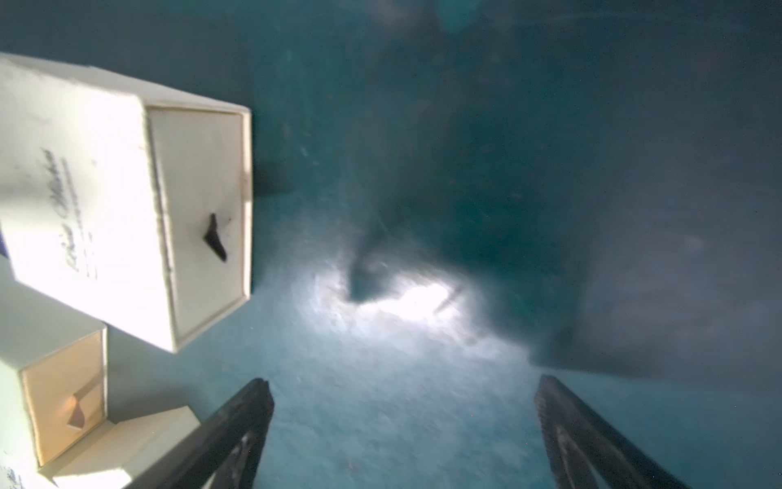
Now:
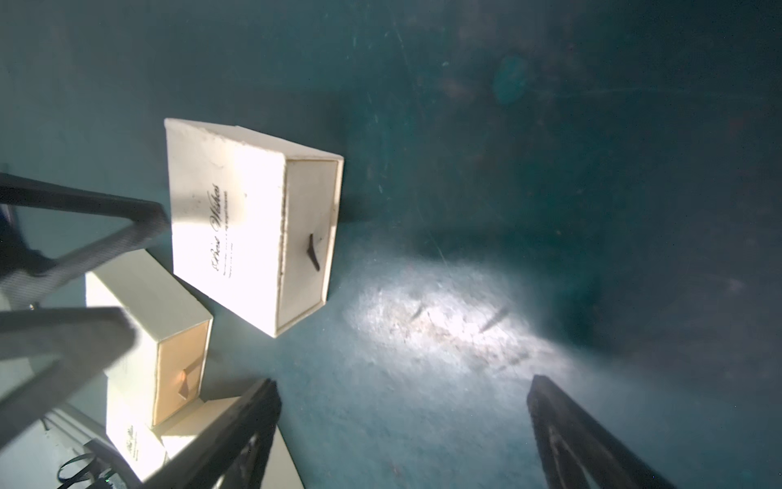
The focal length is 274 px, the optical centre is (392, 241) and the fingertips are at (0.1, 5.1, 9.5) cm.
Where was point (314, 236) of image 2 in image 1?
[217, 216]
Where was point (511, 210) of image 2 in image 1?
[463, 171]
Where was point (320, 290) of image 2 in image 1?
[239, 283]
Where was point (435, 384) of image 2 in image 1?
[387, 373]
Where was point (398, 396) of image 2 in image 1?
[347, 390]
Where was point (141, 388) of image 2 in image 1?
[10, 429]
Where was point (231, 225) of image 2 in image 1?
[83, 208]
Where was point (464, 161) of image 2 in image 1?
[406, 112]
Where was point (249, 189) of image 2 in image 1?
[98, 154]
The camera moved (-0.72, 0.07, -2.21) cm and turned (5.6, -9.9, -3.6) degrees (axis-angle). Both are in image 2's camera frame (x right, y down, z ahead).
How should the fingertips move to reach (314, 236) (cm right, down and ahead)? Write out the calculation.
In image 1: (217, 216)
Lens distortion: small
Without the rotation = (217, 216) rotated by (-5.6, 9.9, 3.6) degrees = (279, 235)
Shift in x = 279 - 314 = -35 px
Pixels from centre = 279 - 392 = -113 px
Depth = (focal length * move right - pixels from centre * move ahead) / shift = (274 * (-0.72) - (-113) * (-2.21)) / (-35) = (-197.28 - 249.73) / (-35) = -447.01 / (-35) = 12.8 cm
Right of the camera = (x - centre x) * depth / focal length = (314 - 392) * 12.8 / 274 = -3.6 cm
Down from the camera = (y - centre y) * depth / focal length = (236 - 241) * 12.8 / 274 = -0.2 cm
From the fingertips = (right, down, depth) - fingertips = (-3.6, -0.2, 12.8) - (0.1, 5.1, 9.5) = (-3.7, -5.3, 3.3) cm
Between the fingers? no
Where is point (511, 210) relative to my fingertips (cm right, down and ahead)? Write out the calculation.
In image 1: (463, 171)
Lens distortion: small
Without the rotation = (463, 171) rotated by (-5.6, 9.9, 3.6) degrees = (518, 202)
Shift in y = 202 - 210 = -8 px, too small to triangulate
Estimated depth: about 10.9 cm
Right of the camera = (x - centre x) * depth / focal length = (511 - 392) * 10.9 / 274 = 4.7 cm
Down from the camera = (y - centre y) * depth / focal length = (210 - 241) * 10.9 / 274 = -1.2 cm
From the fingertips = (right, down, depth) - fingertips = (4.7, -1.2, 10.9) - (0.1, 5.1, 9.5) = (4.6, -6.3, 1.4) cm
Between the fingers? no
